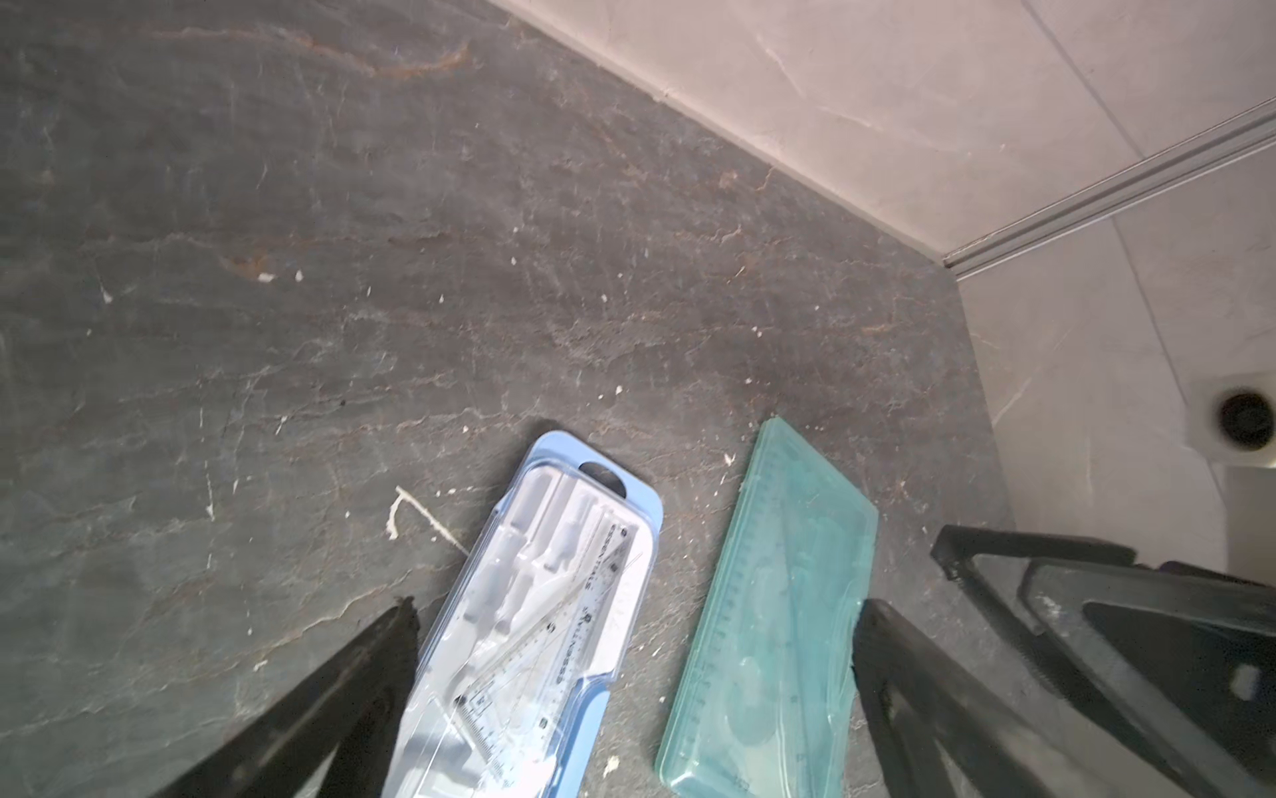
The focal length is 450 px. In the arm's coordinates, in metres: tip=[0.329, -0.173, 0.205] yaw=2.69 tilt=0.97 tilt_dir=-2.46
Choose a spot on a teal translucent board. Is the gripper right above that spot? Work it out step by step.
Teal translucent board: pixel (759, 719)
Going straight down, the gripper lands at: (467, 598)
Error right in the image ≈ 0.220 m
Error up in the image ≈ -0.082 m
Image right, in the arm's axes = (cos(yaw), sin(yaw)) = (cos(2.69), sin(2.69)) = (-0.900, 0.436)
Image up, in the arm's axes = (-sin(yaw), cos(yaw)) = (-0.436, -0.900)
Move = error right × image right + error up × image up = 0.220 × (-0.900, 0.436) + (-0.082) × (-0.436, -0.900) = (-0.162, 0.170) m
Target = tip + move = (0.329, -0.173) + (-0.162, 0.170) = (0.167, -0.003) m
Length of the move = √((-0.162)² + 0.170²) = 0.235 m
Lined up (within 0.02 m)? 0.235 ≥ 0.02, so no
